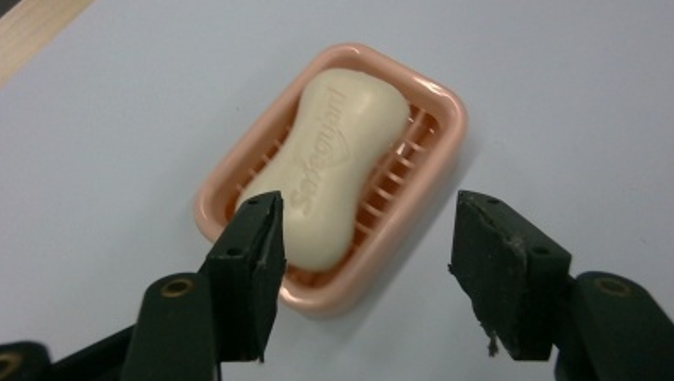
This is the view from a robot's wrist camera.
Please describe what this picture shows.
The picture shows a cream-coloured bar of soap resting in a pink slotted dish on a pale surface, with two black gripper fingers in the foreground.

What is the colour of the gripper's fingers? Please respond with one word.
Black

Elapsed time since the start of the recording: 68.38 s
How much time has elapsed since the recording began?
The elapsed time is 68.38 seconds.

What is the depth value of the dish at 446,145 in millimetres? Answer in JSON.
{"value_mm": 167}

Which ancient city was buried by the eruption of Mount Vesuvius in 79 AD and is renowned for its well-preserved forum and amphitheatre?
Pompeii

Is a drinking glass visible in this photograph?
No, there is none.

